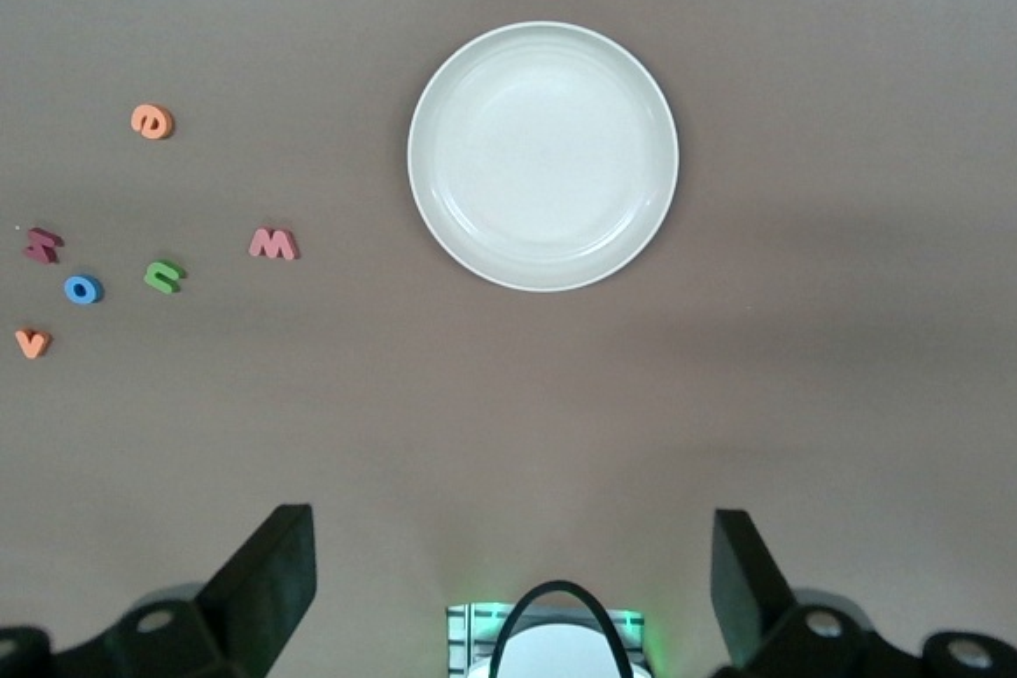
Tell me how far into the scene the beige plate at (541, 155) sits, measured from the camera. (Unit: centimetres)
That's 51.5 centimetres.
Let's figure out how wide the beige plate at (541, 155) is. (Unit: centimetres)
19.9 centimetres
